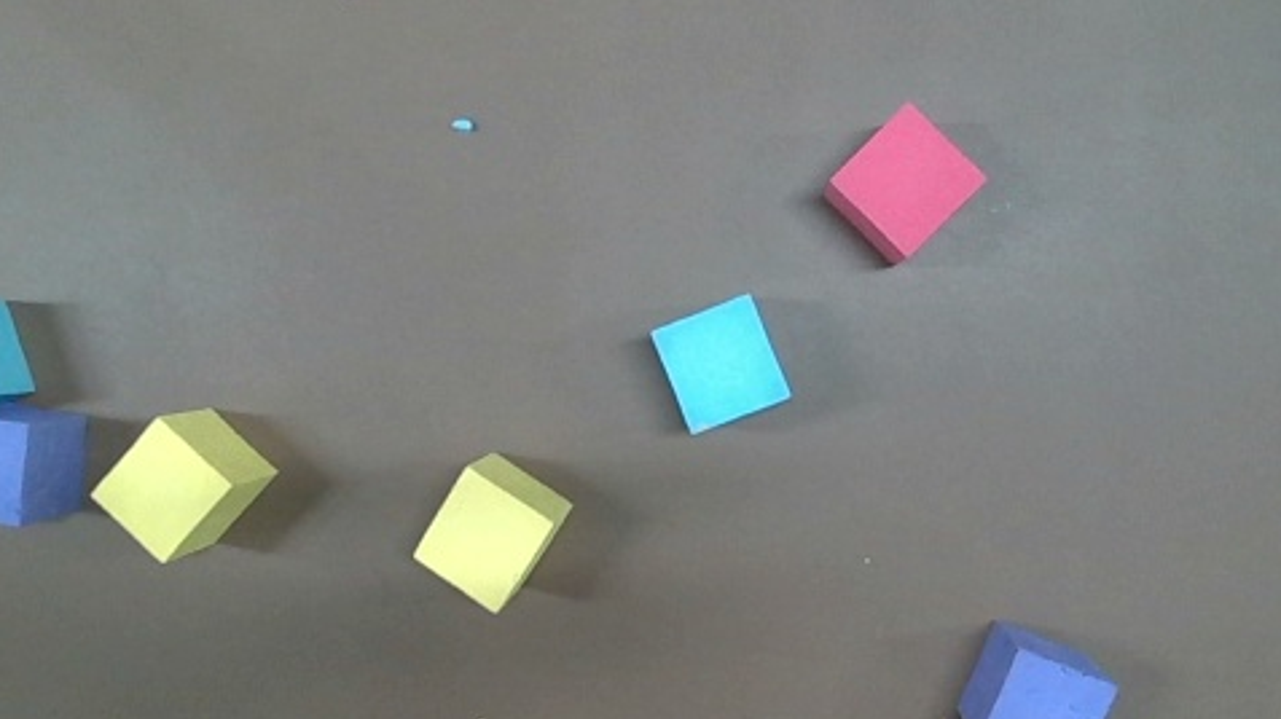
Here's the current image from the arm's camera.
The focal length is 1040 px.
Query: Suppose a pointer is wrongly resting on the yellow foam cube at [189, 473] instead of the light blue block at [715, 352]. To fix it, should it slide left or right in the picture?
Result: Right.
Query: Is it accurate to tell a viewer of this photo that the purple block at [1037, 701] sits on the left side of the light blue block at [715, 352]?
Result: No.
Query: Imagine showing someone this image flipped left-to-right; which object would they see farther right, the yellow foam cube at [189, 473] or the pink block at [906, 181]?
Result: The yellow foam cube.
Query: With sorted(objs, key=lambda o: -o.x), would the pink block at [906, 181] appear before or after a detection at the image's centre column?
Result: Before.
